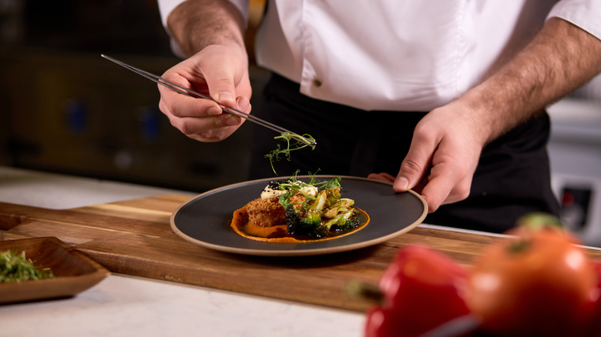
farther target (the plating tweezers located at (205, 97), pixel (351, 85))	pixel (351, 85)
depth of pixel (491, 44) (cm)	97.6
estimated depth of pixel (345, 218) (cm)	81.4
